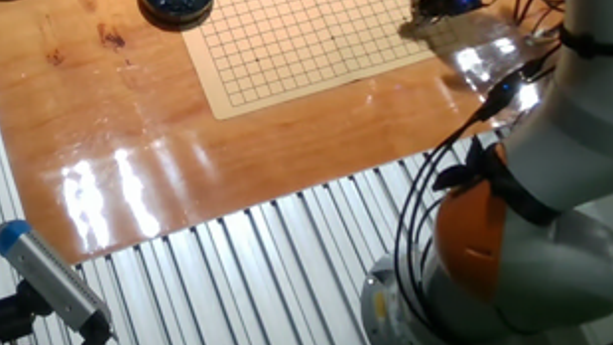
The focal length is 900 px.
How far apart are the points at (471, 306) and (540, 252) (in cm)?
10.4
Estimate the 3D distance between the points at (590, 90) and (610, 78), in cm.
2.4
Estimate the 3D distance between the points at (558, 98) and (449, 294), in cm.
25.7
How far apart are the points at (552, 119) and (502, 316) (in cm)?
23.0
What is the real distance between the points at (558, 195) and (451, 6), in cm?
59.7
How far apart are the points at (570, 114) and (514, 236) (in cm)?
14.5
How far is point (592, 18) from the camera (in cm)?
86.3
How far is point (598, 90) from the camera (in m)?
0.883
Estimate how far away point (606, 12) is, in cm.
84.8
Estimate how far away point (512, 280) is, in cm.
96.3
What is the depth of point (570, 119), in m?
0.909
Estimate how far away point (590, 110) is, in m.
0.893
